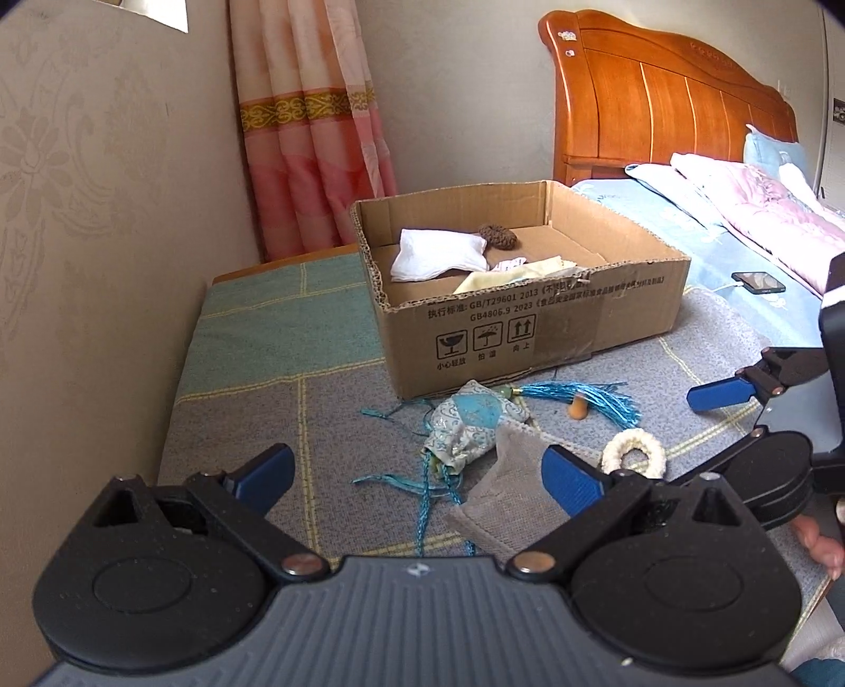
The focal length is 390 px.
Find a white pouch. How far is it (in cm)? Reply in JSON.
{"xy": [436, 254], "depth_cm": 38.2}
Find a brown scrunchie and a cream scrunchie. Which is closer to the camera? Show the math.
Brown scrunchie: pixel (499, 235), depth ≈ 40.4 cm
Cream scrunchie: pixel (634, 452), depth ≈ 21.0 cm
Depths: 21.0 < 40.4
Closer to the camera: cream scrunchie
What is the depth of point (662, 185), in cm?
94.9
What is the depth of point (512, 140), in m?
1.166
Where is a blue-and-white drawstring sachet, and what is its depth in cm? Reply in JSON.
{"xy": [470, 423], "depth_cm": 22.4}
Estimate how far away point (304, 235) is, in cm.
79.5
